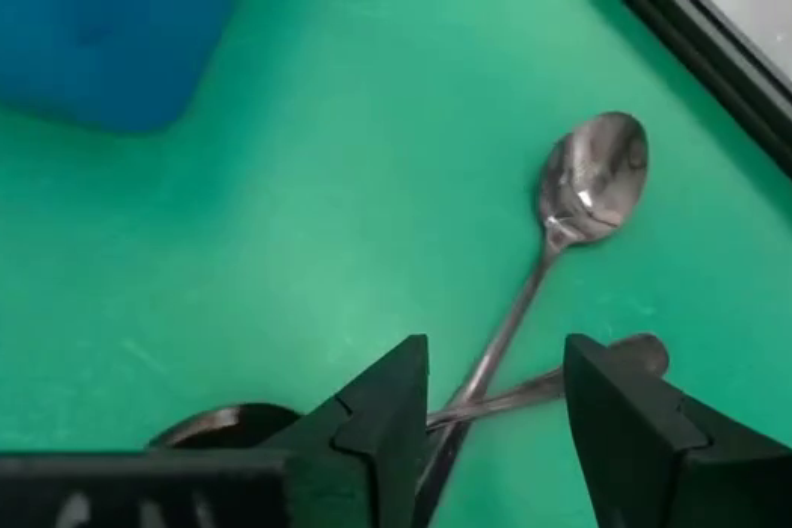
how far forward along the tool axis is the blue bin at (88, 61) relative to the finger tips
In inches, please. 2.8 in
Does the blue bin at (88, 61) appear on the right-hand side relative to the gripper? No
